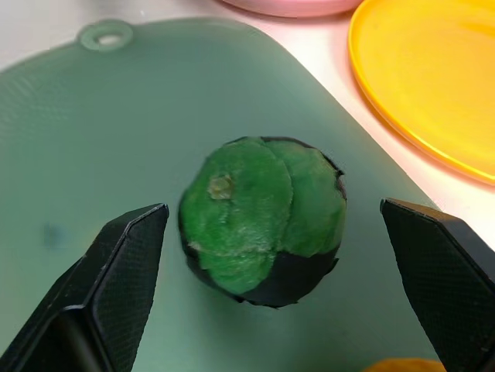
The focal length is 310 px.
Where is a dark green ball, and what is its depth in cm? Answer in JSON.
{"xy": [262, 220], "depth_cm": 9.4}
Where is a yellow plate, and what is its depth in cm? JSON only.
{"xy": [434, 77], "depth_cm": 21.0}
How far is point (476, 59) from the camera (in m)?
0.220
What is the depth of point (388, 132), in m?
0.187
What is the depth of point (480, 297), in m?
0.060
